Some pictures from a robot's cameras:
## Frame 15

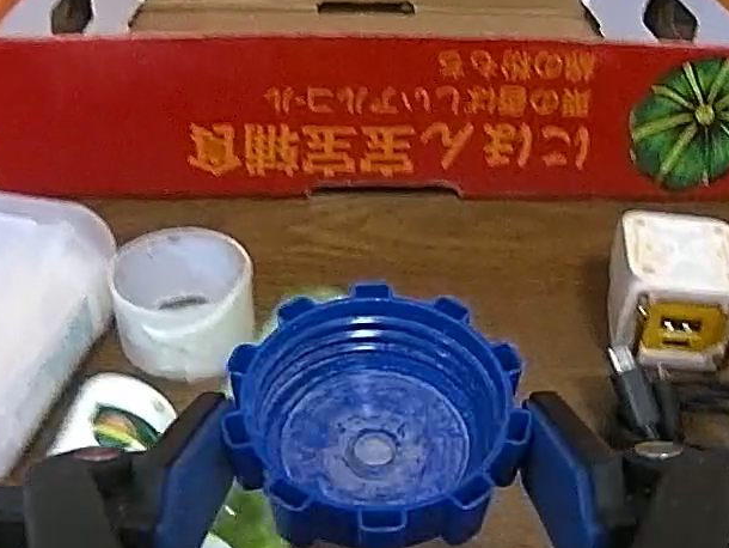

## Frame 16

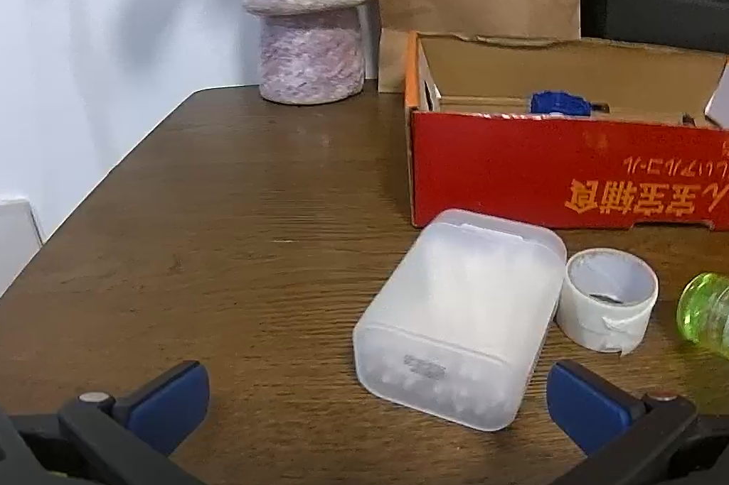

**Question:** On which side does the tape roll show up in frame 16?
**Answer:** right

